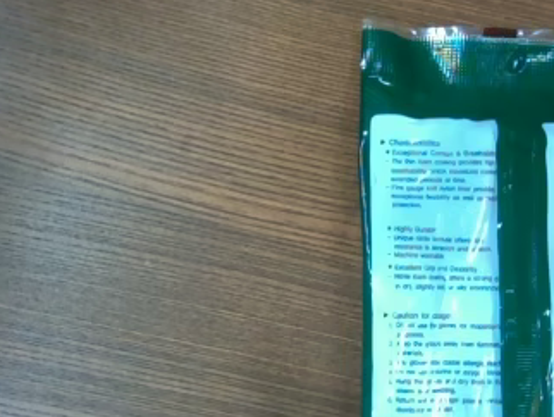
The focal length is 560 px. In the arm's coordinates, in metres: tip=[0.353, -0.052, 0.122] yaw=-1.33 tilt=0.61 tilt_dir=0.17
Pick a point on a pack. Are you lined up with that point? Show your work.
Pack: pixel (522, 269)
Going straight down, the gripper lands at: (265, 325)
Offset right in the image ≈ 0.102 m
Offset up in the image ≈ 0.023 m
Image right, in the arm's axes = (cos(yaw), sin(yaw)) = (cos(-1.33), sin(-1.33)) = (0.238, -0.971)
Image up, in the arm's axes = (-sin(yaw), cos(yaw)) = (0.971, 0.238)
Move = offset right × image right + offset up × image up = 0.102 × (0.238, -0.971) + 0.023 × (0.971, 0.238) = (0.047, -0.094) m
Goal = tip + move = (0.353, -0.052) + (0.047, -0.094) = (0.400, -0.146) m
Length of the move = √(0.047² + (-0.094)²) = 0.105 m
Lined up (within 0.02 m)? 0.105 ≥ 0.02, so no
